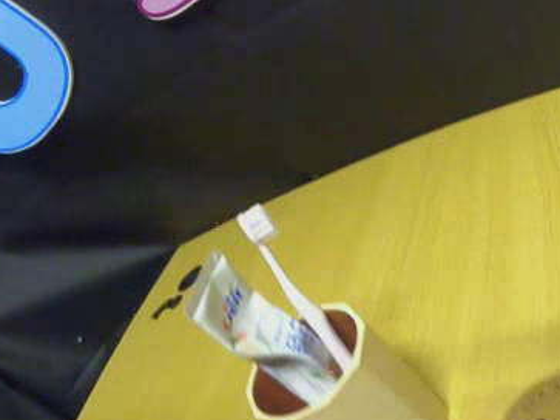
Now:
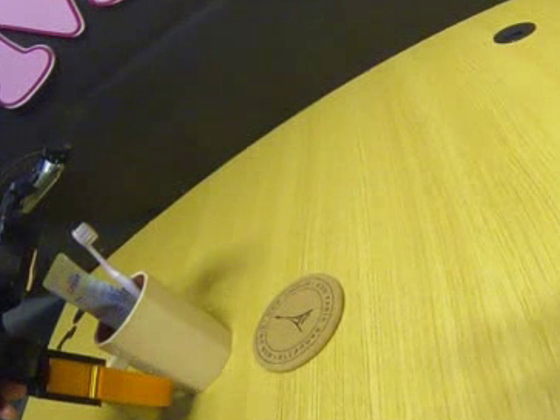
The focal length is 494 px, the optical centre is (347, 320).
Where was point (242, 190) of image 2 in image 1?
[448, 183]
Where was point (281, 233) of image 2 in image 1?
[530, 268]
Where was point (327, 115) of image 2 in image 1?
out of view
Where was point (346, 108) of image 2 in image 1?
out of view
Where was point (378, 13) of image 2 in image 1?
out of view
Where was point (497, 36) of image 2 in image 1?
out of view
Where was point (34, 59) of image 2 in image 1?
out of view
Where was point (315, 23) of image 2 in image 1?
out of view
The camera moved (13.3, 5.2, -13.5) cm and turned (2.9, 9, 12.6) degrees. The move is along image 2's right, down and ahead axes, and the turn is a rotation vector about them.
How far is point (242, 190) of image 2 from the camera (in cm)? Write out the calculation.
Match in image 1: (448, 183)
Lens distortion: too large to triangulate
Estimated depth ~ 63.7 cm
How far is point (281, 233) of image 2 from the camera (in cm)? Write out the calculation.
Match in image 1: (530, 268)
Lens distortion: too large to triangulate
Estimated depth ~ 48.9 cm
